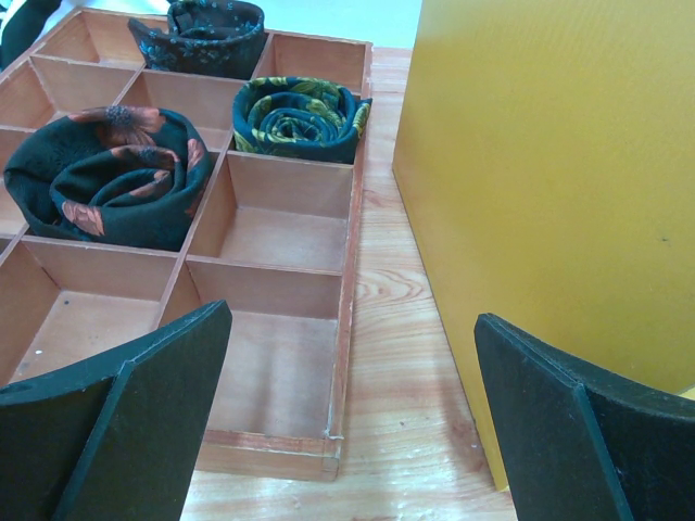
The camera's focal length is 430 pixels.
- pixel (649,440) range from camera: 6cm
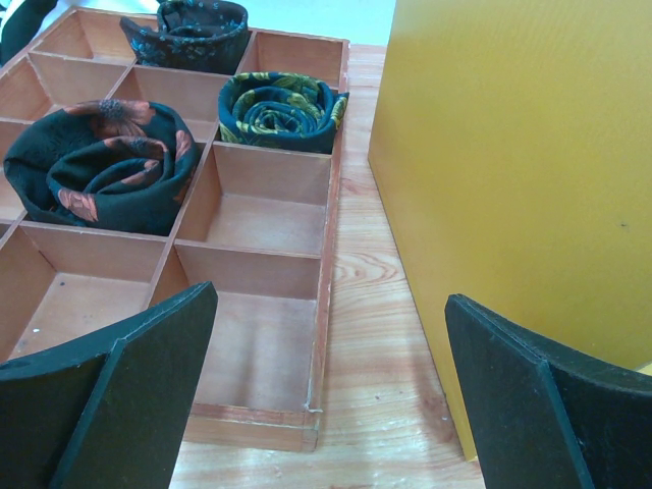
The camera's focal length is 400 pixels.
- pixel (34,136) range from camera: 21cm
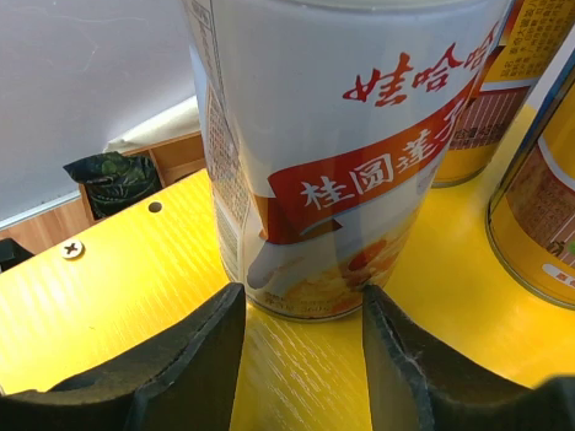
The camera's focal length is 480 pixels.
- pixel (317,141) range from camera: 9cm
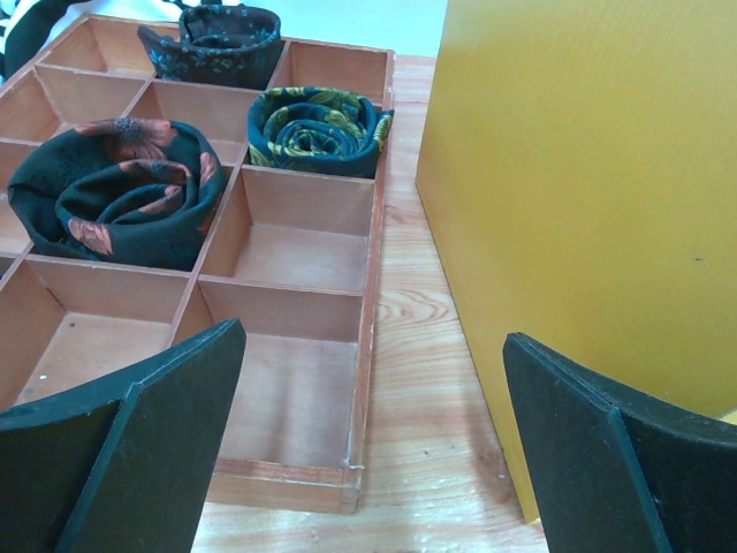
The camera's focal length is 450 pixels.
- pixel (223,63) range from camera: 31cm
